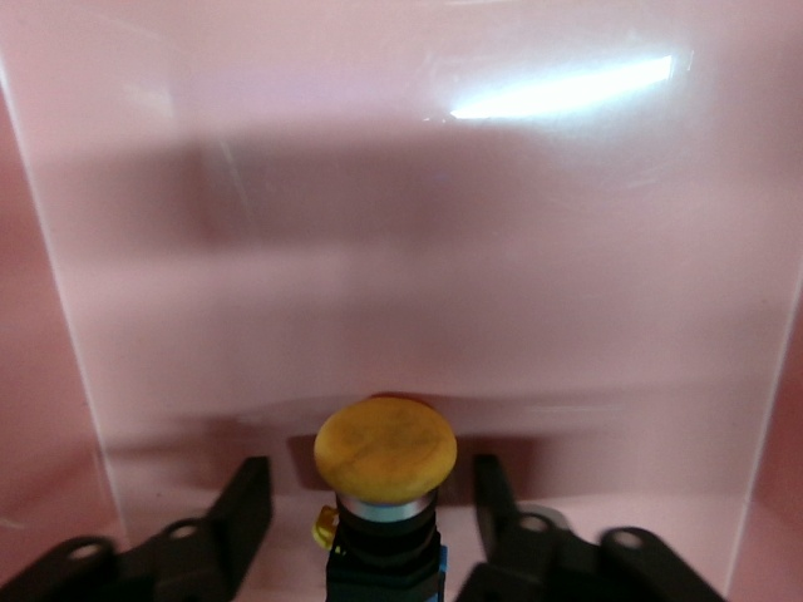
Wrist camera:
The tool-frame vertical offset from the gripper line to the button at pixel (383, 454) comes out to 2.2 centimetres up.
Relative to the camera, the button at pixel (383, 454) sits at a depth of 13.3 centimetres.
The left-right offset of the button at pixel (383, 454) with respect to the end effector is 0.5 centimetres right.
